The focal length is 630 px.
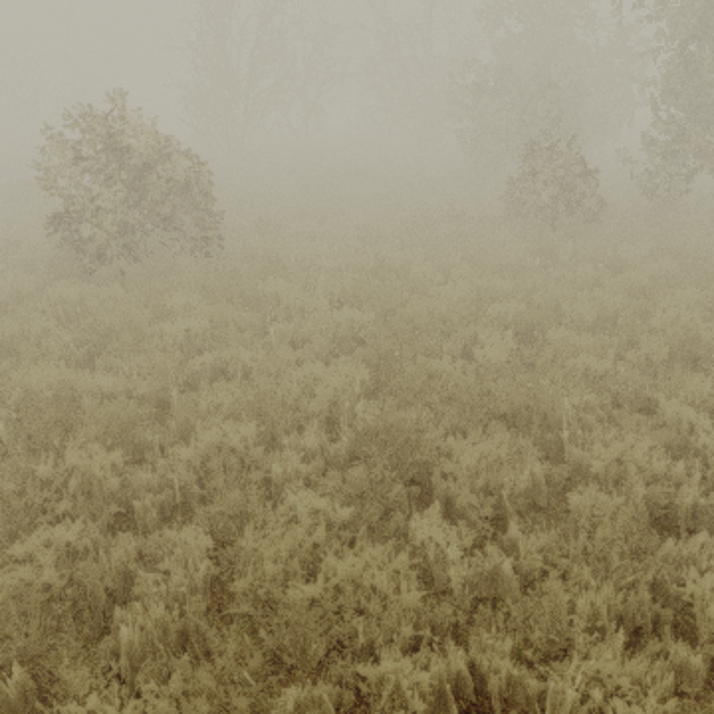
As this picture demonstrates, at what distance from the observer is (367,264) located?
34.6ft

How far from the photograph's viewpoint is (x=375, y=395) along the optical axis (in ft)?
21.4

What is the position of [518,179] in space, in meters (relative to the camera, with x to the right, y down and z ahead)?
(3.59, -3.93, 13.78)

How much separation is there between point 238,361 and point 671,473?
4622 millimetres

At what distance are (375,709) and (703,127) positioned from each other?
1592 cm

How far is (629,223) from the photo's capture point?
45.0 feet

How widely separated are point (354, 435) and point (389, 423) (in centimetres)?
42

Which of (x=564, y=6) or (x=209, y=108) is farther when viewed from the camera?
(x=209, y=108)

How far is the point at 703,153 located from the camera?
13.8 meters

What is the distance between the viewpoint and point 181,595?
3.91 m

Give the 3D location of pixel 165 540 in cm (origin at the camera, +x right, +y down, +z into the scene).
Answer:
(-133, 128, 454)

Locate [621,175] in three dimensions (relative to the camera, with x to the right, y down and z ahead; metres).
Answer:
(9.05, -6.21, 21.03)

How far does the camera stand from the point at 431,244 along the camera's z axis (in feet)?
40.1

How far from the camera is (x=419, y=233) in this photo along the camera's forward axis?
41.8ft

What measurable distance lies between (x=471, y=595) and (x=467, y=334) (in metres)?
3.93

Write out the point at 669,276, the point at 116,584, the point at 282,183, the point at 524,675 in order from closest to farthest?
the point at 524,675, the point at 116,584, the point at 669,276, the point at 282,183

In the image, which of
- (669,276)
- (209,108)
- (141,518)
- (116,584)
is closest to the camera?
(116,584)

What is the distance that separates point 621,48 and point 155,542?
27.2 metres

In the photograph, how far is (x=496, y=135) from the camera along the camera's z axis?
72.2ft

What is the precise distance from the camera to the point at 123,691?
326 cm

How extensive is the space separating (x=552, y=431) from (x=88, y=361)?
5663 mm

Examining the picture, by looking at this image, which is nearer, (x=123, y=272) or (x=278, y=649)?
(x=278, y=649)

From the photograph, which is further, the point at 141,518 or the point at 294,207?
the point at 294,207
